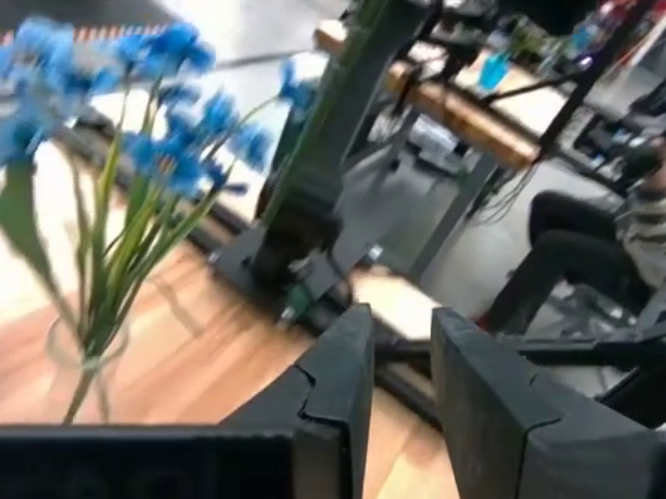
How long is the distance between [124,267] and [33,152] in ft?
0.24

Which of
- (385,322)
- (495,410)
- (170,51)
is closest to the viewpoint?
(495,410)

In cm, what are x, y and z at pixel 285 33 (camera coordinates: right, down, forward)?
(-36.7, -168.2, 376.4)

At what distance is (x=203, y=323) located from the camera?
0.51 meters

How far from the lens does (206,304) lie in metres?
0.53

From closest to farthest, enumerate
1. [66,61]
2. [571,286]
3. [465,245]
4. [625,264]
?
[66,61]
[625,264]
[571,286]
[465,245]

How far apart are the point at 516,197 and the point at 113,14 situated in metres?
2.61

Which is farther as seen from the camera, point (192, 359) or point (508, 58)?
point (508, 58)

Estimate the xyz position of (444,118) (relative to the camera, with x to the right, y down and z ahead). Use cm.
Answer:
(33.3, -38.9, 141.3)

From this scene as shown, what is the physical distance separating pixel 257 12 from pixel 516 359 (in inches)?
168.64

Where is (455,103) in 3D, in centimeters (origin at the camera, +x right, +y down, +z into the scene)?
(37.1, -44.2, 143.7)

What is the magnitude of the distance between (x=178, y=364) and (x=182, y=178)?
288 mm

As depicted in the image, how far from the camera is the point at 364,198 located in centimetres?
230.3

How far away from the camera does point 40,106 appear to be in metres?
0.20

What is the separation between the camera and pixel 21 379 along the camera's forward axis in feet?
1.34

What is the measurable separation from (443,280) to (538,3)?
197.3 cm

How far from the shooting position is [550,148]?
4.719 ft

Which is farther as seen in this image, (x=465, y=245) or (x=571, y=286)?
(x=465, y=245)

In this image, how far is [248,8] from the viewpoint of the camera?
3.88m

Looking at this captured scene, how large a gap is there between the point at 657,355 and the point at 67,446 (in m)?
0.43

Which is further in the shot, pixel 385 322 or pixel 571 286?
pixel 571 286

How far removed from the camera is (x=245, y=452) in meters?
0.04

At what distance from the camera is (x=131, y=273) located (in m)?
0.28
